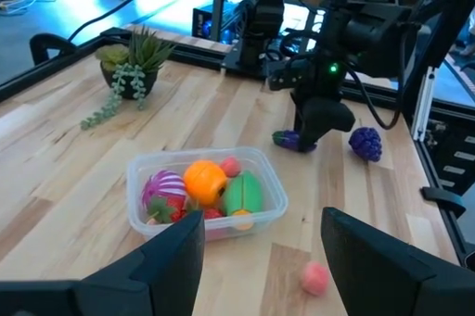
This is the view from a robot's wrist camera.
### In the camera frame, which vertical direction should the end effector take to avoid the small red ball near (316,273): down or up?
up

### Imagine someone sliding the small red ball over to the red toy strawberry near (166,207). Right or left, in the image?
left

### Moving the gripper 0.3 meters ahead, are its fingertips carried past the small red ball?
yep

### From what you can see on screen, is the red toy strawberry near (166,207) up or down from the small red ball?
up

